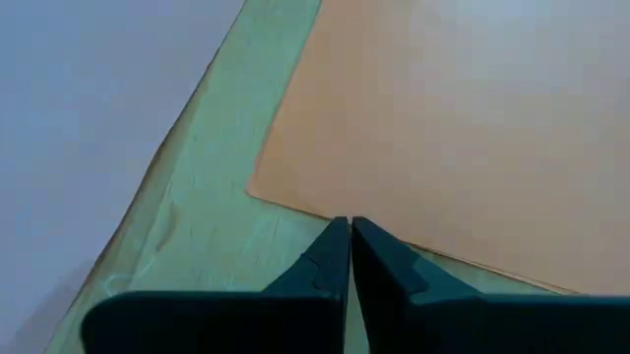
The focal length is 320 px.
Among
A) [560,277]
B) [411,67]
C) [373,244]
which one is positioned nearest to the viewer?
[373,244]

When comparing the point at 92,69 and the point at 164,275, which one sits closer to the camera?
the point at 164,275

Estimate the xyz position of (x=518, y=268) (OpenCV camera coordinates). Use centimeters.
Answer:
(6.8, 3.0, 10.7)

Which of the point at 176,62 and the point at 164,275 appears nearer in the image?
the point at 164,275

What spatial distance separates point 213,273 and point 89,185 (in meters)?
0.062

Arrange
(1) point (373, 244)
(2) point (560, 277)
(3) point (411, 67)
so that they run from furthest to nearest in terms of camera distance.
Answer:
1. (3) point (411, 67)
2. (2) point (560, 277)
3. (1) point (373, 244)

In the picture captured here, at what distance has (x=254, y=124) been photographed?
0.420ft

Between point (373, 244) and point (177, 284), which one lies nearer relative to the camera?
point (373, 244)

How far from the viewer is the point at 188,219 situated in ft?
0.385

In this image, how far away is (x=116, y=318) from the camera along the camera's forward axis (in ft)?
0.113

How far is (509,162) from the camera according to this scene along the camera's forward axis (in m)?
0.118

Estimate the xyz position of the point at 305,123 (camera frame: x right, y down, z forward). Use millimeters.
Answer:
(-5, -23, 127)

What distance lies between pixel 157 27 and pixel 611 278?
204 mm

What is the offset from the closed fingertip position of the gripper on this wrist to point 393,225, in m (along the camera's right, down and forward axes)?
(0.017, -0.003, 0.004)

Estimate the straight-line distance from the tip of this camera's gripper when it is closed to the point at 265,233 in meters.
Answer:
0.029

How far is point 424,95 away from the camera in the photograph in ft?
0.419

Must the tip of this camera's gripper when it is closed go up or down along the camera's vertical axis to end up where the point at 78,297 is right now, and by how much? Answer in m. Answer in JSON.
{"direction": "down", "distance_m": 0.022}

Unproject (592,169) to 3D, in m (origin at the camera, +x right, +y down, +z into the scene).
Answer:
(0.100, -0.004, 0.115)

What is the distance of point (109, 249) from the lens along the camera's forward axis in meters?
0.115

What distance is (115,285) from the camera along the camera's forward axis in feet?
0.365

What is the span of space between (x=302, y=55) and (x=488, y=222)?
0.099 meters

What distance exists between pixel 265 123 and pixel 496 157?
0.090m

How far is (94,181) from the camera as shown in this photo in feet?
0.406

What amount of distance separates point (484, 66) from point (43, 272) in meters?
0.187

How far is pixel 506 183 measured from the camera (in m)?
0.116

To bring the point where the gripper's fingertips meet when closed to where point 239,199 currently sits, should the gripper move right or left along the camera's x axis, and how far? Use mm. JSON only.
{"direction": "left", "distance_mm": 39}

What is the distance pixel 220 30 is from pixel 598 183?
0.163 metres
